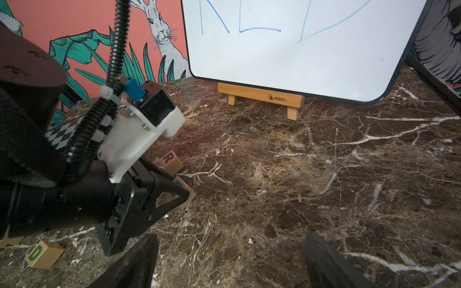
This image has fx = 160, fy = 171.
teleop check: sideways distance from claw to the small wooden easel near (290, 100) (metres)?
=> It's 0.111 m to the right.
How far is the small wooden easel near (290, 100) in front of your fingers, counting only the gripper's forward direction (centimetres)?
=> Around 23.7 cm to go.
